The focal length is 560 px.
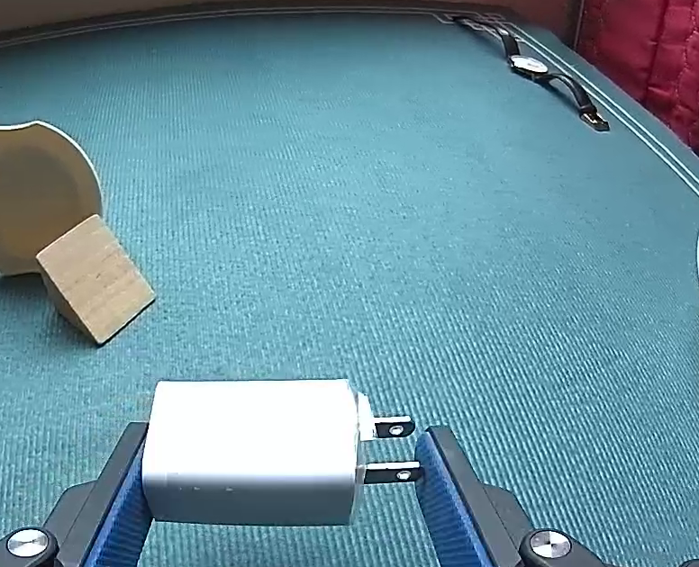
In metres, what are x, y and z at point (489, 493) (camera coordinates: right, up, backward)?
(0.026, -0.038, -0.094)

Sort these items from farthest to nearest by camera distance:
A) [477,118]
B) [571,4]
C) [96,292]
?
[571,4] > [477,118] > [96,292]

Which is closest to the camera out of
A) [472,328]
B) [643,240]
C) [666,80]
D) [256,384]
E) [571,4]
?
[256,384]

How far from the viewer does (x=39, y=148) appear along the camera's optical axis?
6.97 inches

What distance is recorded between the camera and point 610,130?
13.80 inches

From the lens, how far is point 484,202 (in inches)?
10.52

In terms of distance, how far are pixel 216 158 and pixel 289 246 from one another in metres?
0.074

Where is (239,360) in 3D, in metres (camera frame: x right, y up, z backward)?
(-0.037, -0.026, -0.185)

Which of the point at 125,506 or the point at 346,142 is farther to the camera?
the point at 346,142

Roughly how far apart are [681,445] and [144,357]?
20.2 centimetres

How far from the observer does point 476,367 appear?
7.69 inches

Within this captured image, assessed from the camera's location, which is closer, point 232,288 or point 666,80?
point 232,288

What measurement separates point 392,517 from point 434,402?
0.044 m

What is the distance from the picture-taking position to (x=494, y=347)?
20.3cm

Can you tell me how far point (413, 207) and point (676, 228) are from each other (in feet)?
0.524

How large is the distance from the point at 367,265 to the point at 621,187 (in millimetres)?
177

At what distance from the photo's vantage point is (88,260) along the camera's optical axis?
0.183 metres

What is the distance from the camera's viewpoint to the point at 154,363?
7.07 inches

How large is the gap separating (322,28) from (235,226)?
0.844ft

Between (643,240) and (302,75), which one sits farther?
(302,75)

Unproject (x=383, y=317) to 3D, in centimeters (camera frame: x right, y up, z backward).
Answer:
(1.3, -1.3, -20.7)

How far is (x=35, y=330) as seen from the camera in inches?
7.11

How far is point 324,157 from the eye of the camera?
0.277 m
